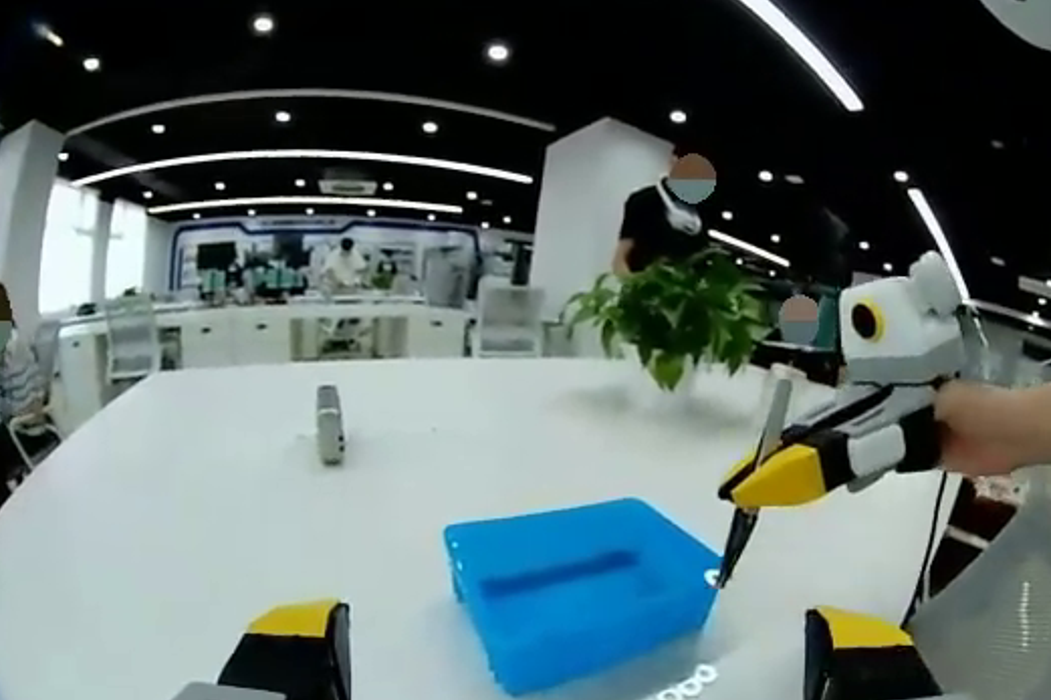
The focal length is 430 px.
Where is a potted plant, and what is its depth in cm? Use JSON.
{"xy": [686, 313], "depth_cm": 72.4}
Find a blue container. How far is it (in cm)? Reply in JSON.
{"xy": [569, 594], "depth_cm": 29.5}
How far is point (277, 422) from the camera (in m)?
0.527
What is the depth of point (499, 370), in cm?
106.0
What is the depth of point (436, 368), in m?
1.008
